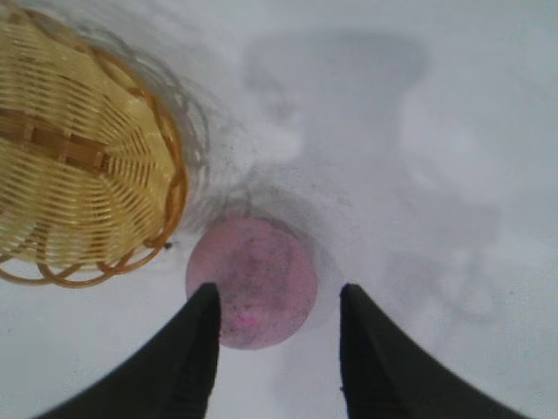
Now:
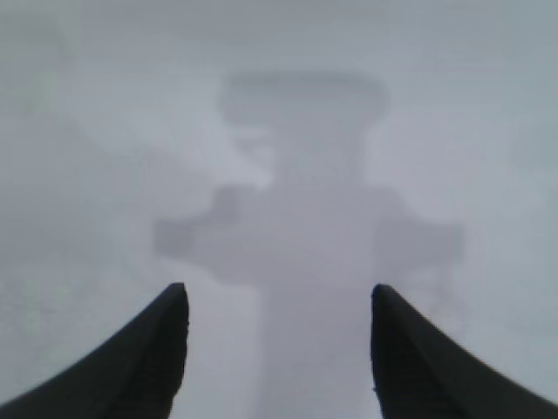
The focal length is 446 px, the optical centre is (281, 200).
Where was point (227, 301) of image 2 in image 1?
[533, 261]
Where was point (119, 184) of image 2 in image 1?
[474, 94]
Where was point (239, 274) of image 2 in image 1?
out of view
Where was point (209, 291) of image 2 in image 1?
[518, 244]
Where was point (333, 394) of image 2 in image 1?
out of view
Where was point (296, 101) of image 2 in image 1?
out of view
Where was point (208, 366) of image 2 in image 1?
[479, 318]
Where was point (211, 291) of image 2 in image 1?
[521, 244]
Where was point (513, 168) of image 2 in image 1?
out of view
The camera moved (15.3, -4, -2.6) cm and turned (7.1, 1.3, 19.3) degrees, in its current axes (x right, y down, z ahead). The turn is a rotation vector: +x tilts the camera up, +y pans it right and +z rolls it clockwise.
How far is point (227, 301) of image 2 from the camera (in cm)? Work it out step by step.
Match in image 1: (533, 261)
Lens distortion: small
Corrected for the turn = (533, 261) rotated by (-7.1, -1.3, -19.3) degrees = (538, 230)
Disparity in x = 538 − 227 = 311 px
Pixels from centre = 538 − 281 = 257 px
Depth = (focal length × move right − pixels from centre × move ahead) ÷ disparity = (446 × 15.3 − 257 × (-2.6)) ÷ 311 = (6823.8 − (-668.2)) ÷ 311 = 7492 ÷ 311 = 24.1 cm
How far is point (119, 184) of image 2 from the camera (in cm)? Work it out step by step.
Match in image 1: (474, 94)
Lens distortion: small
Corrected for the turn = (474, 94) rotated by (-7.1, -1.3, -19.3) degrees = (422, 97)
Disparity in x = 422 − 119 = 303 px
Pixels from centre = 422 − 281 = 141 px
Depth = (focal length × move right − pixels from centre × move ahead) ÷ disparity = (446 × 15.3 − 141 × (-2.6)) ÷ 303 = (6823.8 − (-366.6)) ÷ 303 = 7190.4 ÷ 303 = 23.7 cm
